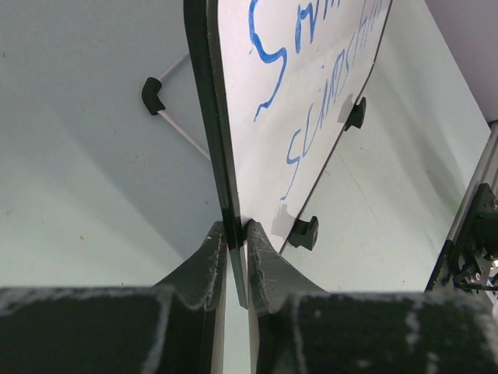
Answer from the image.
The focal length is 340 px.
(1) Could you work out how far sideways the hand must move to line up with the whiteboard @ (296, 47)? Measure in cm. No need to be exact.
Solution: Looks like 2 cm right.
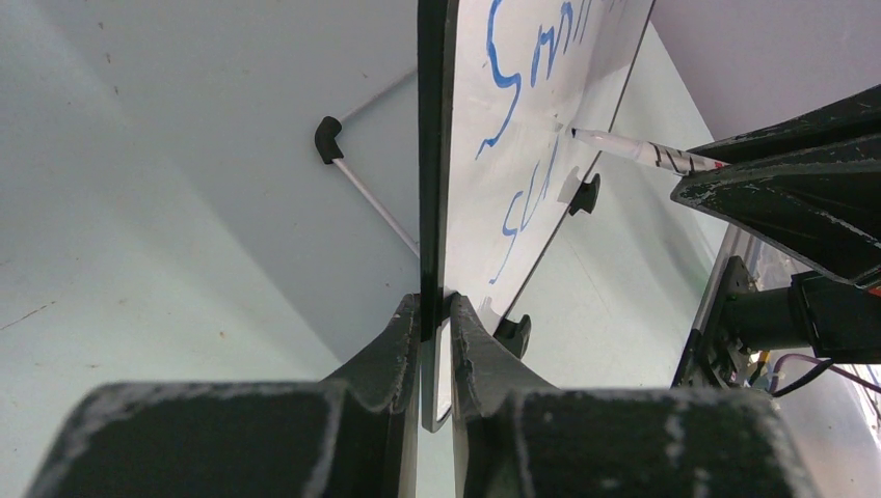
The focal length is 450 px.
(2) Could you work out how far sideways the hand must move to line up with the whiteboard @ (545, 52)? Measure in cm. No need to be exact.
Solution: Looks like 3 cm right.
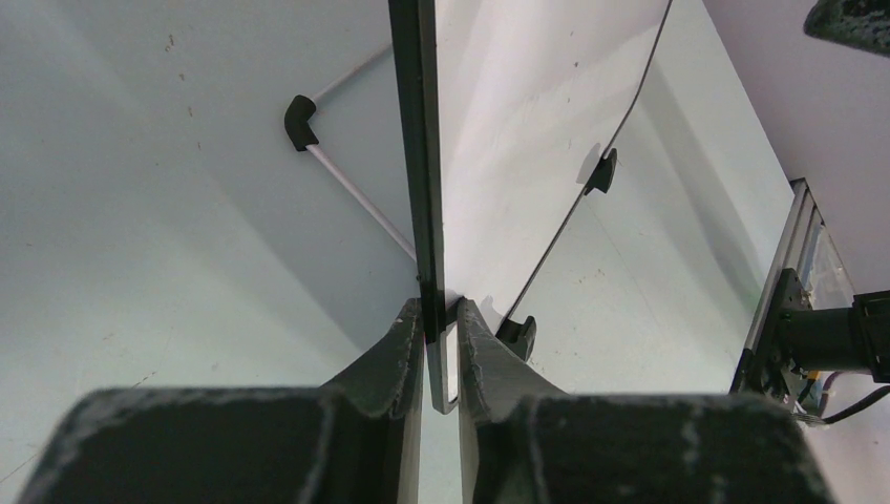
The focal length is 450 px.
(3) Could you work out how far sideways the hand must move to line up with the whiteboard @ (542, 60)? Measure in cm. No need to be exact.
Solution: Looks like 3 cm right.
